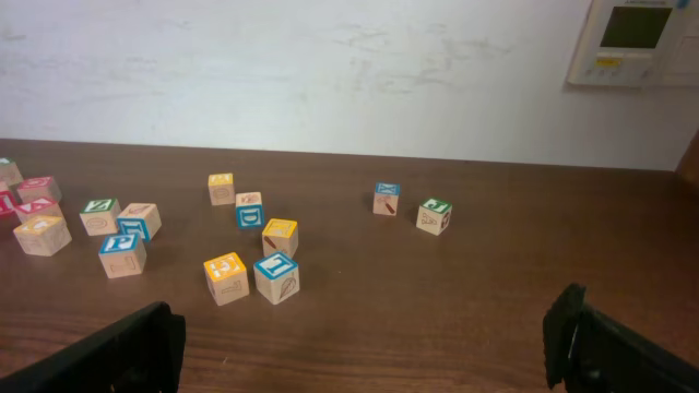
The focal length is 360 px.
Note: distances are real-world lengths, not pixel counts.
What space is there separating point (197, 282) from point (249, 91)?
14.25 inches

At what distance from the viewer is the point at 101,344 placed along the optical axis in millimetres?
64

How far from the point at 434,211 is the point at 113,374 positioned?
1.301ft

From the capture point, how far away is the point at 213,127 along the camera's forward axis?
633 millimetres

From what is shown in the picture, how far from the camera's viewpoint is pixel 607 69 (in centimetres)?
57.2

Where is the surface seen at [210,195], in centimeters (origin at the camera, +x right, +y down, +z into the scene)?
(-18.1, 0.1, 46.9)

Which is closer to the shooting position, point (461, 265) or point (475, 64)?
point (461, 265)

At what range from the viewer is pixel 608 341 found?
0.07m

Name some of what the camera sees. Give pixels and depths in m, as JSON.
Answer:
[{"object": "yellow cube", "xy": [226, 277], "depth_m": 0.316}, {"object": "blue cube", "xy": [275, 276], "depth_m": 0.316}]

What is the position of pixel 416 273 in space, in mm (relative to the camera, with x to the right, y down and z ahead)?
(75, 83, 377)

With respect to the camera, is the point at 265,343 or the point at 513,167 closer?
the point at 265,343

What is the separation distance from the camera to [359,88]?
23.44 inches

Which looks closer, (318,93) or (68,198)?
(68,198)

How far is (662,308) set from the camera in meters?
0.35

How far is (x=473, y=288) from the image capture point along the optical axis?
360 mm

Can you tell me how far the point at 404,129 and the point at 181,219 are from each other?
0.39m

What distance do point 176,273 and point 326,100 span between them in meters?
0.37

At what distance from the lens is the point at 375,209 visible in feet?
1.56
